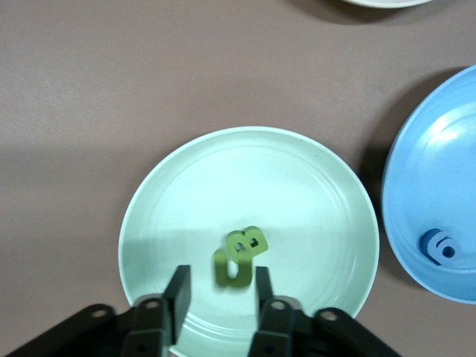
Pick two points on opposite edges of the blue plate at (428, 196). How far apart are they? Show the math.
Physical size ≈ 14.4 cm
Edge pixels: (429, 96), (429, 289)
Size in pixels = 289 − 96 = 193 px
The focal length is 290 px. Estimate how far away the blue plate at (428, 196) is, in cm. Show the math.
Distance from the camera = focal length × physical size ÷ size in pixels = 290 × 14.4 ÷ 193 = 21.6 cm
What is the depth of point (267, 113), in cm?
22.7
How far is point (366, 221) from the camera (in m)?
0.220
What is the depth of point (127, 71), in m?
0.214
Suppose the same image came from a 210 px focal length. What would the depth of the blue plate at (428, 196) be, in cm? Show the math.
Distance from the camera = focal length × physical size ÷ size in pixels = 210 × 14.4 ÷ 193 = 15.7 cm
